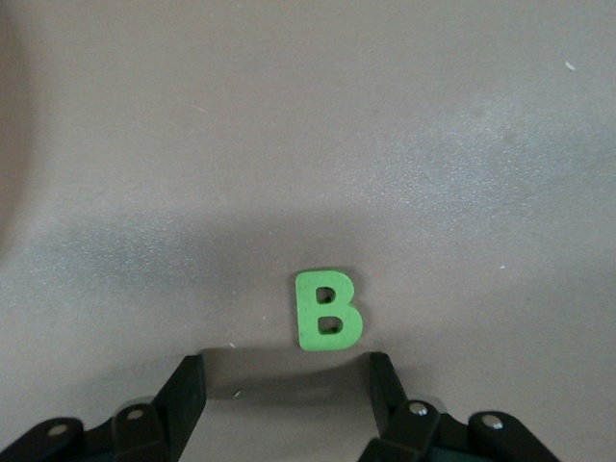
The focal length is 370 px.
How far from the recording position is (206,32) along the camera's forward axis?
14.8 cm

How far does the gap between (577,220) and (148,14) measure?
18.9 centimetres

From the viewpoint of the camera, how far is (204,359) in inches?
6.00

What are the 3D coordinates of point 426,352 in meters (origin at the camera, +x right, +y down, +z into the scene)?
(0.046, 0.048, 0.148)

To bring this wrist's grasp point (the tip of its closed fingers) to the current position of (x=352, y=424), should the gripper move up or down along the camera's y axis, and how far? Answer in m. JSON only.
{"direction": "down", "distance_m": 0.018}

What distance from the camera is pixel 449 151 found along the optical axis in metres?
0.145

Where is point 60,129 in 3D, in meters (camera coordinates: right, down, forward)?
(-0.104, -0.043, 0.153)

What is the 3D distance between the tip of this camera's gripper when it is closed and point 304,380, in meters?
0.016

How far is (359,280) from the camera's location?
14.8 cm

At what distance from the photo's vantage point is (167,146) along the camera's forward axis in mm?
151

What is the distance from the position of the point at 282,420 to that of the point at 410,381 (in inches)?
2.14

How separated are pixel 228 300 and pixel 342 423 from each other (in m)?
0.068

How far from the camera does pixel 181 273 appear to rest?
5.98 inches

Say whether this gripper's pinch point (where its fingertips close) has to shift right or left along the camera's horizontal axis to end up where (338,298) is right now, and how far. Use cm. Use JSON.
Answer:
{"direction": "right", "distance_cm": 2.2}

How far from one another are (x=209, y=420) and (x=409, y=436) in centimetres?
9.1

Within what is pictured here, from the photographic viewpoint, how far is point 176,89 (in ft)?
0.491

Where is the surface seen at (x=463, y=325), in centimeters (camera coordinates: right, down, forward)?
(6.1, 3.7, 14.7)

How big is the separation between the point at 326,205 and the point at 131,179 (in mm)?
81

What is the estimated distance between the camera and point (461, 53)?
14.4 cm

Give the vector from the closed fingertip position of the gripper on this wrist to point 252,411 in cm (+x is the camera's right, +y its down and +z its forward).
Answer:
(-1.3, 1.4, -1.2)

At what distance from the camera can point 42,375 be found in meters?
0.156

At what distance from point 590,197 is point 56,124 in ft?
0.710
